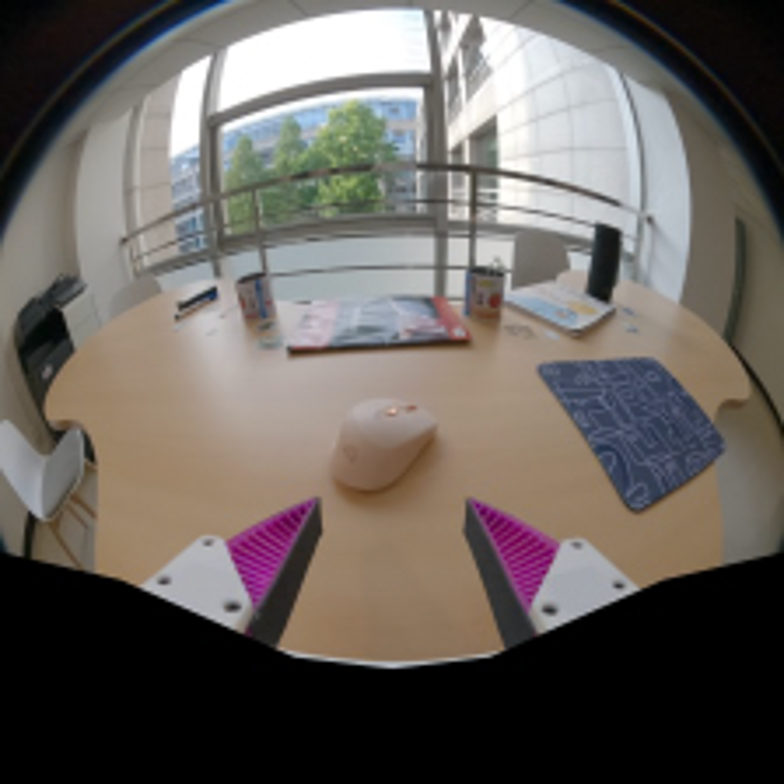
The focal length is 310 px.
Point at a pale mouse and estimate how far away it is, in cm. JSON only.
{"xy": [379, 439], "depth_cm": 25.6}
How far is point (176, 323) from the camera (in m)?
0.612
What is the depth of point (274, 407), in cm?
34.5
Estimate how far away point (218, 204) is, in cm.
155.0
